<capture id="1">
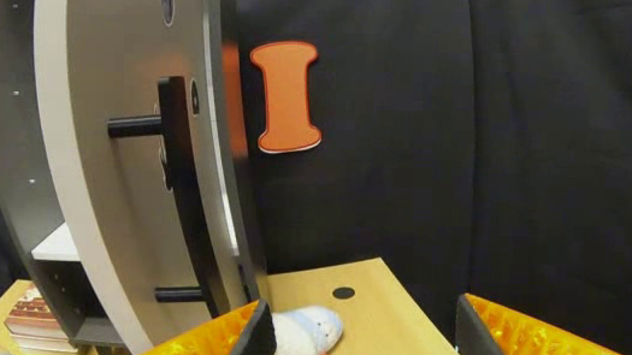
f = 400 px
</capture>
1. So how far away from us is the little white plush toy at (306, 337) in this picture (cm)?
About 27.4 cm.
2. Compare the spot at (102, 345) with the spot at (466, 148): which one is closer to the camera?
The spot at (102, 345).
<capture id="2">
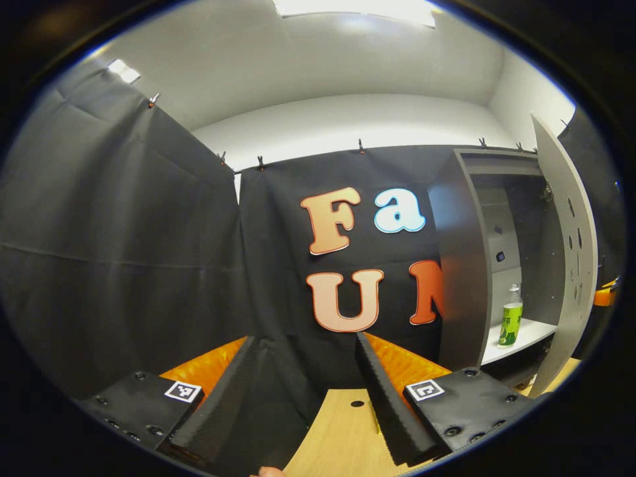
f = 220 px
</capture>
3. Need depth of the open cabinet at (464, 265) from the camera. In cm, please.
About 50.1 cm.
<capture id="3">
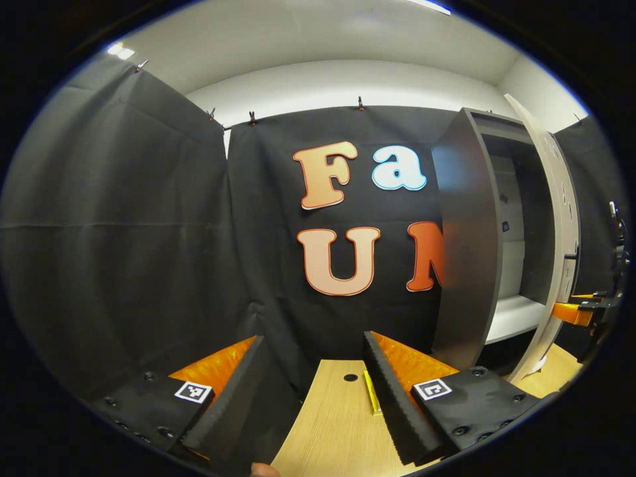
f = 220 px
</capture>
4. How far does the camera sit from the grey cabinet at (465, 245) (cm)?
About 48.4 cm.
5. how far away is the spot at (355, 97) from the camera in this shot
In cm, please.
About 89.0 cm.
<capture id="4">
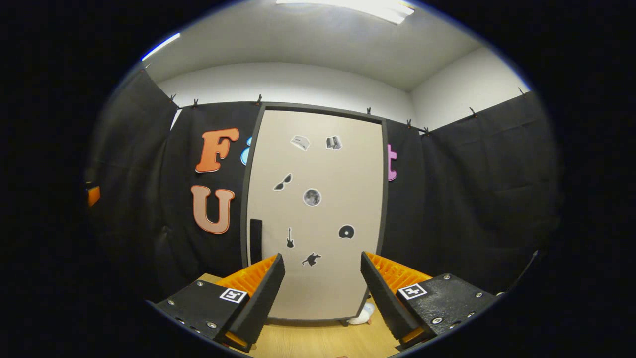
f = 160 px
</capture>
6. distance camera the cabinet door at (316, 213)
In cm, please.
About 36.8 cm.
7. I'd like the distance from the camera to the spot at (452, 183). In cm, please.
About 80.6 cm.
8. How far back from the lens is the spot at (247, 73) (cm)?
About 118.4 cm.
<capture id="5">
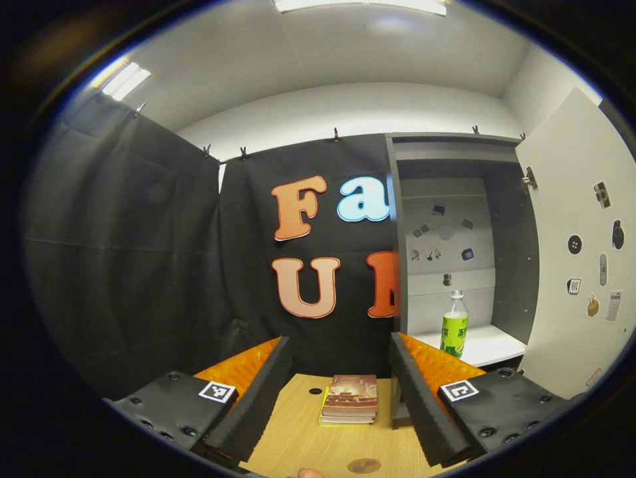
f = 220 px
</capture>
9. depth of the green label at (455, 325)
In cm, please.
About 37.4 cm.
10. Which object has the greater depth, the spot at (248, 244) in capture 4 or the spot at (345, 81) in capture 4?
The spot at (345, 81) in capture 4.
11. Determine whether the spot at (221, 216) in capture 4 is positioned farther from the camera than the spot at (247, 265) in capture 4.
Yes.
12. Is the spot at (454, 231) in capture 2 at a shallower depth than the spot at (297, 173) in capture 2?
Yes.
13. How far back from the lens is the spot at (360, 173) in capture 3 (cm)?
About 85.6 cm.
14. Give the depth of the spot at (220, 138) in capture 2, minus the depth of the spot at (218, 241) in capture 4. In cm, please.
92.6 cm.
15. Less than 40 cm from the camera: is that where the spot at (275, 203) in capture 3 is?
No.
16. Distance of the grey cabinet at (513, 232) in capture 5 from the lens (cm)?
About 44.6 cm.
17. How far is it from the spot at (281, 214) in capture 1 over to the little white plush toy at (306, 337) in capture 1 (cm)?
About 18.8 cm.
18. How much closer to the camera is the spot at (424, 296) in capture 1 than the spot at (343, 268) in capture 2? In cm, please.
42.2 cm.
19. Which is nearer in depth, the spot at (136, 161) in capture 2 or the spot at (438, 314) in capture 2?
The spot at (136, 161) in capture 2.
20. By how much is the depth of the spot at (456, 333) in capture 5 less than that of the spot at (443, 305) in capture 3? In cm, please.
26.9 cm.
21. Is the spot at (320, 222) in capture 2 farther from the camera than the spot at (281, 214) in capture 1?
Yes.
